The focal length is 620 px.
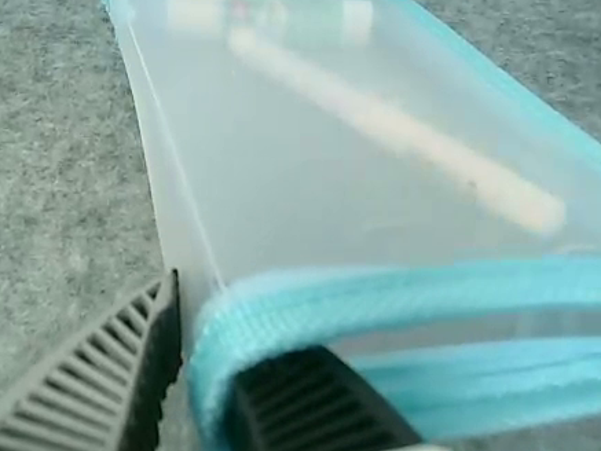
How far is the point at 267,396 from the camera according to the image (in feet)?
0.31

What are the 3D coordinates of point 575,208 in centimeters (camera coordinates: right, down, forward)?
(9.0, -0.6, 21.1)

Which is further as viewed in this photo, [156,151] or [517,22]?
[517,22]

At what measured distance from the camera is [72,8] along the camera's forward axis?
0.25 m

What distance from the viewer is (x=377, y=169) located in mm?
211

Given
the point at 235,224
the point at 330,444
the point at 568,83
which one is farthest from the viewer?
the point at 568,83

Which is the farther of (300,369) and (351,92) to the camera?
(351,92)

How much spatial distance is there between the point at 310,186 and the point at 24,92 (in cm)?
11.4

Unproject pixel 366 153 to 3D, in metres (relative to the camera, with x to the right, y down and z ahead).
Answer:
(0.023, -0.025, 0.214)

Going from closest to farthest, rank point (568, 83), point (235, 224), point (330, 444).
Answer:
point (330, 444) < point (235, 224) < point (568, 83)

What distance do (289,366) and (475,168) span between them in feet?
0.45

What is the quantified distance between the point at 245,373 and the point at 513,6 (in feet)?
0.77

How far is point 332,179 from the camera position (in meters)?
0.21

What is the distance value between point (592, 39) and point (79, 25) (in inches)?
8.29

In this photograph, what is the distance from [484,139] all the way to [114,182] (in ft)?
0.42

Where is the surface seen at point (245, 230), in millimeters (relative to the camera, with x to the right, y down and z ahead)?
(-17, 2, 193)

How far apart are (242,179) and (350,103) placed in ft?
0.17

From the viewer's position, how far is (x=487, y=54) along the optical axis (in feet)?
0.85

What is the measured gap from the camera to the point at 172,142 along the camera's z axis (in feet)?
0.68

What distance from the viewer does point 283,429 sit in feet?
0.28

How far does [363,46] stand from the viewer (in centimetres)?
24.4

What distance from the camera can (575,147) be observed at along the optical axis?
23.4 cm

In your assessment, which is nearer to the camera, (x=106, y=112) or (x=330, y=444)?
(x=330, y=444)
